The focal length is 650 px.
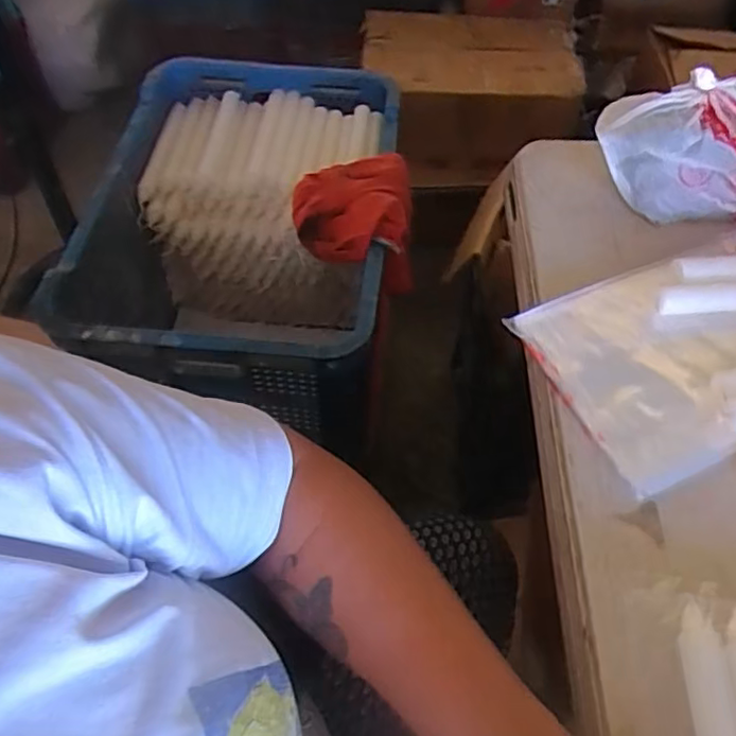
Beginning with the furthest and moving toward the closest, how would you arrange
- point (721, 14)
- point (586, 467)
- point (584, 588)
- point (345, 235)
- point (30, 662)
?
point (721, 14)
point (345, 235)
point (586, 467)
point (584, 588)
point (30, 662)

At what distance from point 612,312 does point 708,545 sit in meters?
0.18

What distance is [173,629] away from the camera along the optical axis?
10.09 inches

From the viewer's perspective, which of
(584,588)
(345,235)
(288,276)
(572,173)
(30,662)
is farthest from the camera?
(288,276)

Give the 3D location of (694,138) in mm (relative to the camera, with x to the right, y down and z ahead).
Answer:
(262, -184, 520)

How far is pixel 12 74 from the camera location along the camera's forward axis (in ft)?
3.48

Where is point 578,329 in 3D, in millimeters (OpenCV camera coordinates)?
(159, -29, 488)

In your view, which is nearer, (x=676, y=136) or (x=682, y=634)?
(x=682, y=634)

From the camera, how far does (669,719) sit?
1.100 feet

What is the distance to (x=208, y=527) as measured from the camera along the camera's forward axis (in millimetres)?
312

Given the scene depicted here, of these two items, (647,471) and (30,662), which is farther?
(647,471)

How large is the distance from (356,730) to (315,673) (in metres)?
0.05

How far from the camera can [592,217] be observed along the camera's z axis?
57.4 centimetres

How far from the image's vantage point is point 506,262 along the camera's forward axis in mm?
859

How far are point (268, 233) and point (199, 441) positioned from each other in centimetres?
62.0

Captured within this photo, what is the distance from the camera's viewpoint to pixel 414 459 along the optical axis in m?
1.23

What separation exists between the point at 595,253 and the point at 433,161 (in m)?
0.92

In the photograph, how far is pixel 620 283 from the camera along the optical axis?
0.51m

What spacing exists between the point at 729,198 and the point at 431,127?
2.892 ft

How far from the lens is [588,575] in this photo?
38.8cm

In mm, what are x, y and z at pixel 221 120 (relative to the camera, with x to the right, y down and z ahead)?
(-228, -385, 1006)

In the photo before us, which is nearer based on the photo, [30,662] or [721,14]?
[30,662]

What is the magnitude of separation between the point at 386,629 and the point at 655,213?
42.5cm
